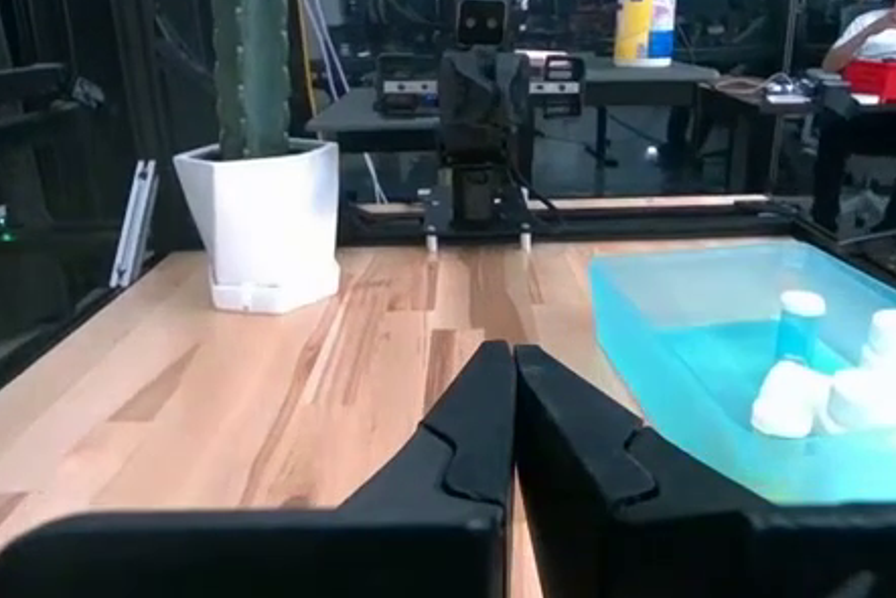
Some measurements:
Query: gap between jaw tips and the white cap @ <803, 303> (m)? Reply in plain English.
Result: Distance from the claw tips to the white cap @ <803, 303> is estimated at 0.415 m.
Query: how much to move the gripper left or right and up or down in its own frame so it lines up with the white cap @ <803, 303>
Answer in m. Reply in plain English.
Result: The alignment correction needed for the white cap @ <803, 303> in the end effector's frame is 0.229 m to the right and 0.135 m down.
